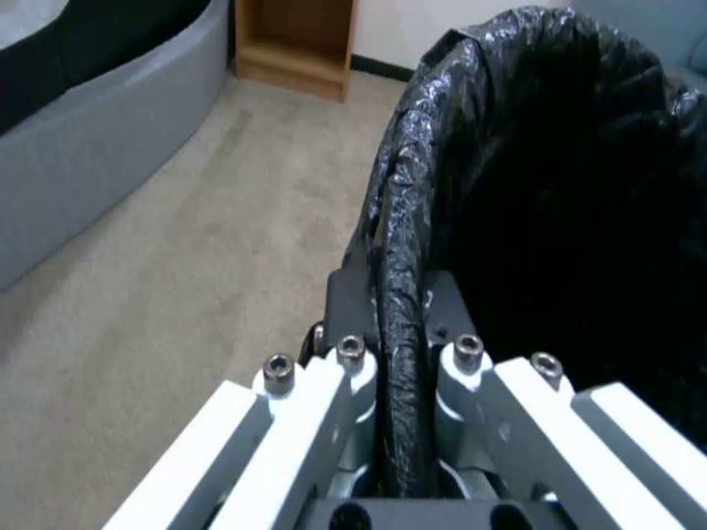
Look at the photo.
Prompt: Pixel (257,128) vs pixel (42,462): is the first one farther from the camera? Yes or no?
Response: yes

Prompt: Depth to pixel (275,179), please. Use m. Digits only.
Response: 0.942

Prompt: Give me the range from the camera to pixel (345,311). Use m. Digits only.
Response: 0.101

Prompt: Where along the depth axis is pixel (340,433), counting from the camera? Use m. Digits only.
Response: 0.077

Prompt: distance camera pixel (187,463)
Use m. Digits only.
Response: 0.064

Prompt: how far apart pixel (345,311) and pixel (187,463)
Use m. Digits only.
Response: 0.049

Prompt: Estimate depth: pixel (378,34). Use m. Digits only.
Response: 1.503

